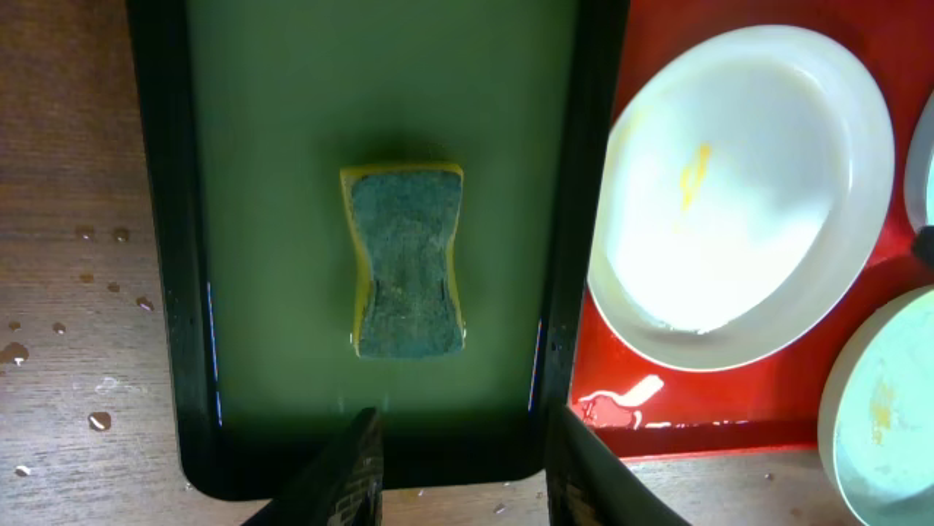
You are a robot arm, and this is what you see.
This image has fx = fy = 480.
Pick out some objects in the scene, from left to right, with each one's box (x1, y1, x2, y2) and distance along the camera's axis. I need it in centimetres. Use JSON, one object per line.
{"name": "black tray", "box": [127, 0, 628, 500], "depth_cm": 23.8}
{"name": "green sponge", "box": [340, 164, 464, 359], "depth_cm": 21.4}
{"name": "red tray", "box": [571, 0, 934, 459], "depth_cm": 30.5}
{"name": "white bowl", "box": [588, 26, 895, 371], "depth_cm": 26.9}
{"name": "white bowl", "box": [819, 286, 934, 526], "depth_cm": 33.3}

